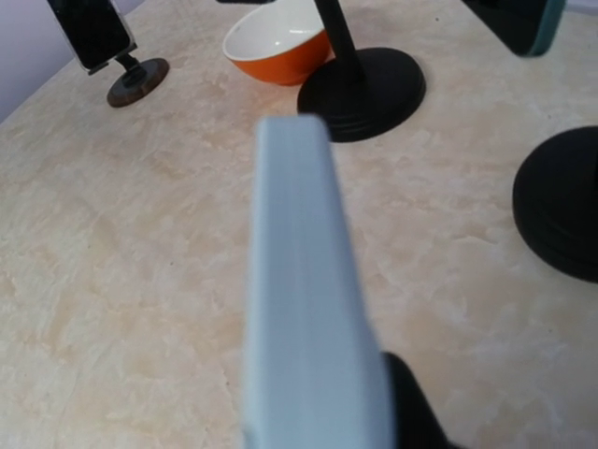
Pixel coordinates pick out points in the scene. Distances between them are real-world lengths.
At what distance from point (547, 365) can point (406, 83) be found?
0.242 metres

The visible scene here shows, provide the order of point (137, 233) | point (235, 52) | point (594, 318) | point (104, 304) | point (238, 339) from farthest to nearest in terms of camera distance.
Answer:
point (235, 52) → point (137, 233) → point (104, 304) → point (238, 339) → point (594, 318)

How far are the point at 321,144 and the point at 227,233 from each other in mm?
290

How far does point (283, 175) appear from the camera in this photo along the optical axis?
7.1cm

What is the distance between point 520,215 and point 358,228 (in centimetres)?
10.6

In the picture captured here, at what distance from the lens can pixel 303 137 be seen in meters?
0.080

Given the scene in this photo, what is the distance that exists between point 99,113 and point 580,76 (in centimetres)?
54.8

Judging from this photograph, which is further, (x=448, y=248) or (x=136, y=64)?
(x=136, y=64)

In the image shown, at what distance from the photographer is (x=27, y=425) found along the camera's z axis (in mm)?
319

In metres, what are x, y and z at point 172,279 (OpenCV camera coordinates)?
(-0.093, 0.041, 0.356)

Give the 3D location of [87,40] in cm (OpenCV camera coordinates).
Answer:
(-24.9, -22.2, 52.6)

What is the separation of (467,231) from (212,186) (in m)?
0.218

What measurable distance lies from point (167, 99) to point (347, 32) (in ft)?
0.865

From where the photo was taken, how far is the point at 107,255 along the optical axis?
402 millimetres

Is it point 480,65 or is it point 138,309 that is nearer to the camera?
point 138,309

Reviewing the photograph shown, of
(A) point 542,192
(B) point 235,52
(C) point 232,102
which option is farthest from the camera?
(C) point 232,102

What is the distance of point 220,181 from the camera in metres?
0.406

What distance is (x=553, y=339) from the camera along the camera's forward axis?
0.743ft

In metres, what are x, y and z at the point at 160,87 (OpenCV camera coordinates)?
(-0.166, -0.170, 0.567)

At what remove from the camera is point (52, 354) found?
1.160 feet

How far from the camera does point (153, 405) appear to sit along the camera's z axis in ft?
0.956

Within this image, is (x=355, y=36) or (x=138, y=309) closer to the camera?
(x=138, y=309)

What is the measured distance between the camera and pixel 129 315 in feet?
1.143
